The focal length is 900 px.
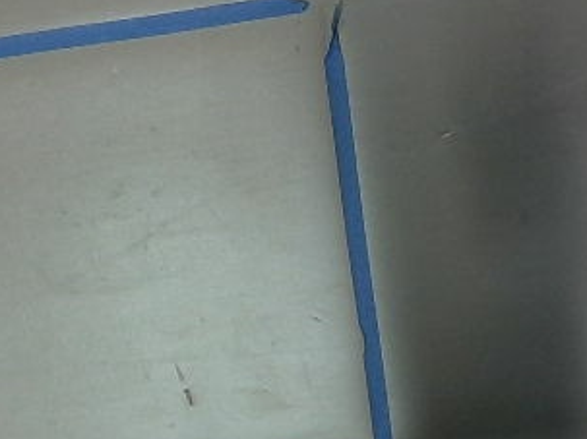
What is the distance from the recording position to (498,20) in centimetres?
44.8

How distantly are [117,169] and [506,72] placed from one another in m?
0.20

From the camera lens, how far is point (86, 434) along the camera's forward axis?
0.49 meters

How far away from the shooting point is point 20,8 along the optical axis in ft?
1.54

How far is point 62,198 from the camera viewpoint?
1.564 ft

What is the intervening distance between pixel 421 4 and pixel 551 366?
197mm

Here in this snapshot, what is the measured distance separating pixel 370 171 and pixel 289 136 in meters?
0.04

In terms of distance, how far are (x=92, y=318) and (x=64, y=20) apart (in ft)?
0.50

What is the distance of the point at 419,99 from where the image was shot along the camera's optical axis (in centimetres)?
45.5

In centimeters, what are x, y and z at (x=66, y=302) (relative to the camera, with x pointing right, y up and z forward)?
(-12.0, -4.5, 48.2)

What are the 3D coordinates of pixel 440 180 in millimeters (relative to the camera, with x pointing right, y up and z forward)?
(75, 20, 458)

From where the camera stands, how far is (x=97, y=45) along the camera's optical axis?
0.47 metres

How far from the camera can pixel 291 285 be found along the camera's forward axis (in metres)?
0.47

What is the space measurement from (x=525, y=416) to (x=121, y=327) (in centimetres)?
22.1

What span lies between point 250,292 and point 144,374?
0.242ft

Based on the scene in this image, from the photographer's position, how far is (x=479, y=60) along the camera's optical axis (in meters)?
0.45

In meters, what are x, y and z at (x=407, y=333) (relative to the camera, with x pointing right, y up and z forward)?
(0.060, -0.060, 0.466)

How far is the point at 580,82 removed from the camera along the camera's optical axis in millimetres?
447
